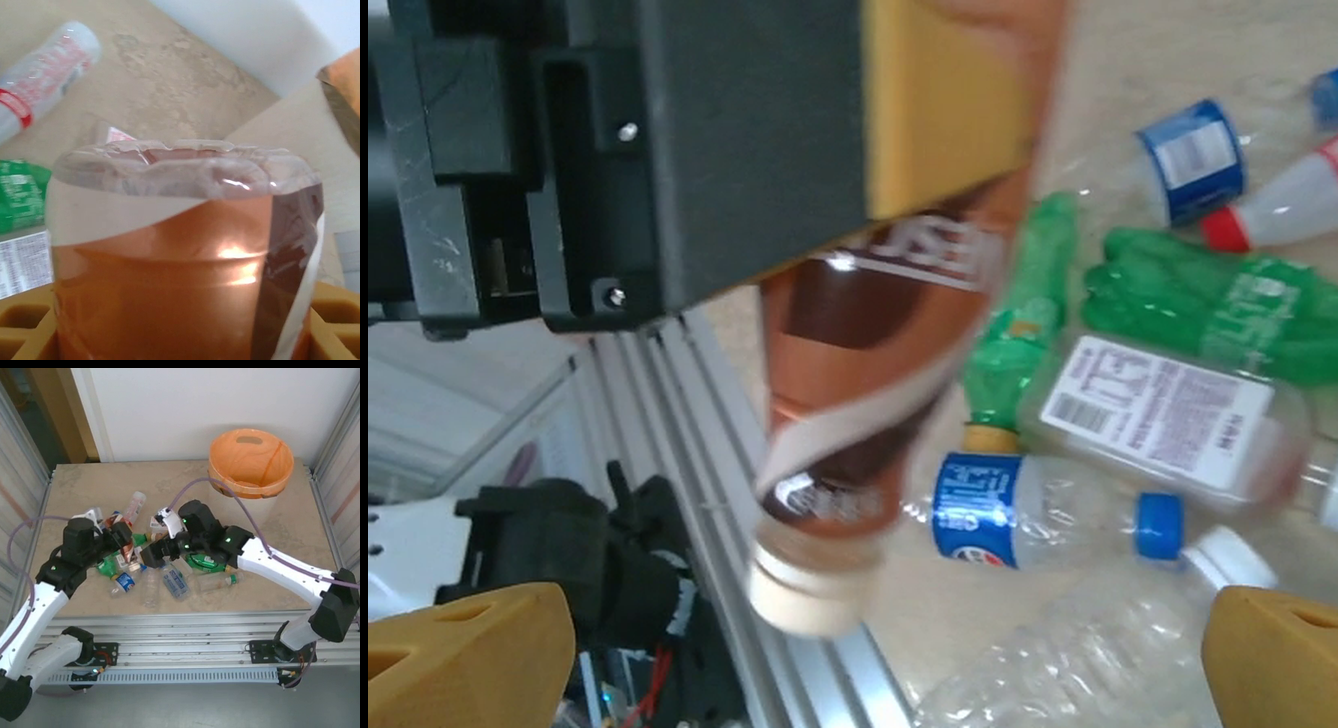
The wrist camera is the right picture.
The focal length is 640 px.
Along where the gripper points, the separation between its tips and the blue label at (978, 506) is 0.180 m.
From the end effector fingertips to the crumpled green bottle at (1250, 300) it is 0.282 m.
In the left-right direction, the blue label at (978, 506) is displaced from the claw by 0.043 m right.
